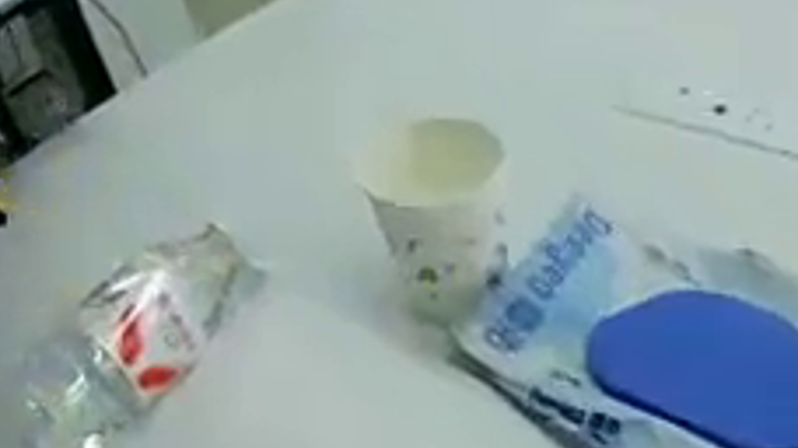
How wide is the cup, for grasping purposes?
1: 0.04 m
2: 0.05 m
-> 2
How much is the distance from the cup at column 428, row 173 to the blue tissue pack at column 708, row 372?
1: 0.16 m
2: 0.35 m
3: 0.76 m
4: 0.08 m
-> 1
What's the distance to the blue tissue pack at column 708, row 372 from the camera position?
1: 0.17 m
2: 0.30 m
3: 0.10 m
4: 0.50 m
-> 2
Before I go further, how long is the cup?
1: 0.19 m
2: 0.03 m
3: 0.10 m
4: 0.05 m
-> 3
Need depth of the cup from the camera.
1: 0.23 m
2: 0.36 m
-> 2
